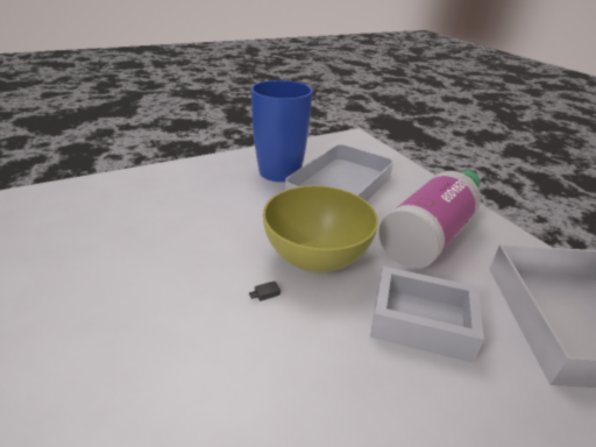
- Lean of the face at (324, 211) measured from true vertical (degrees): 29
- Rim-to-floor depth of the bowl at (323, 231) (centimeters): 5
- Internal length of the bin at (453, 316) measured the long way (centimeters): 7
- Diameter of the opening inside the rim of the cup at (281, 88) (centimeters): 7
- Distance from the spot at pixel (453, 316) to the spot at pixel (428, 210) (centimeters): 10
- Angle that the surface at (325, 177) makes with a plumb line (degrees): 90
